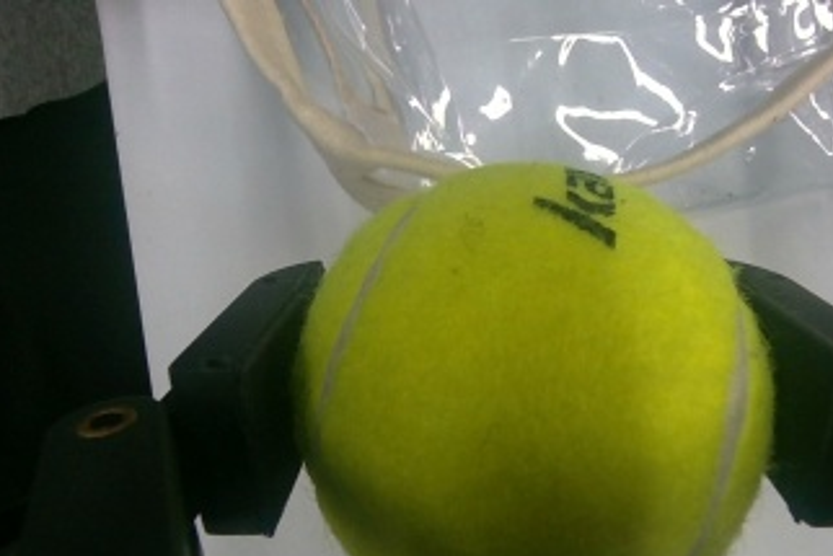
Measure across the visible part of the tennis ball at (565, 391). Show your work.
True span ≈ 6.4 cm
Endpoints: (296, 391), (769, 391)
Span in the image = 769 - 296 = 473 px
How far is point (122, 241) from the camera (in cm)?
37.8
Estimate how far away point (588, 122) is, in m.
0.300
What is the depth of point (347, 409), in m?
0.069
